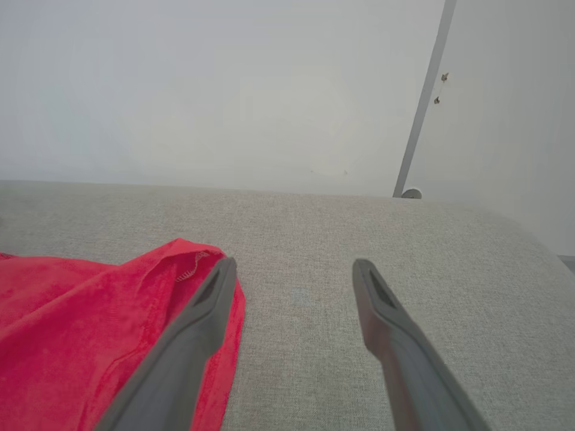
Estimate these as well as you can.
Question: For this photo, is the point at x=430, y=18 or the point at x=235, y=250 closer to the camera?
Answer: The point at x=235, y=250.

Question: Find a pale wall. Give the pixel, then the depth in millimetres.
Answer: x=208, y=89, 501 mm

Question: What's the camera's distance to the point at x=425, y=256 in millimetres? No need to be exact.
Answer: 292 mm.

